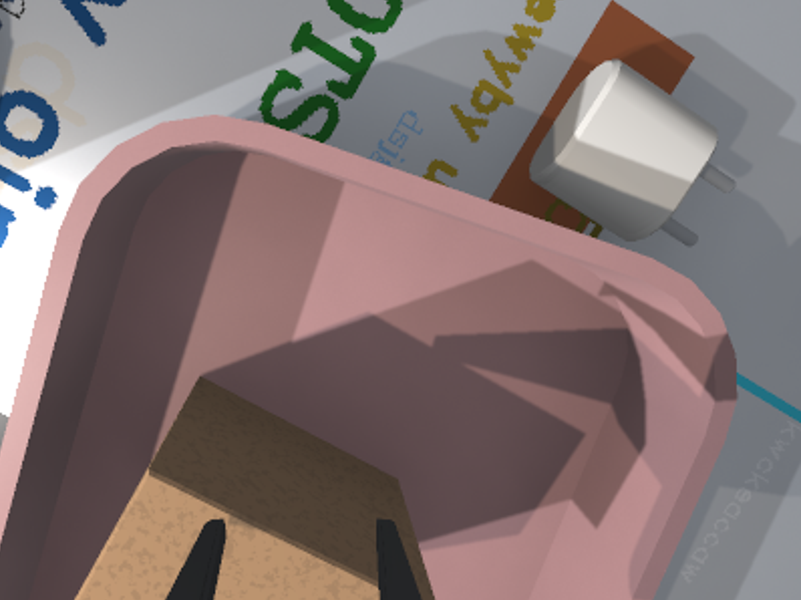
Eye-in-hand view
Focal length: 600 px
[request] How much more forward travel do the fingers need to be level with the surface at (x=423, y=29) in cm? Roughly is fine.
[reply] 11
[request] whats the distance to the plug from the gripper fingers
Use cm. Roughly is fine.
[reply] 13
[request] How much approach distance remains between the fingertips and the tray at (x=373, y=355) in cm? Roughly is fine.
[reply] 7
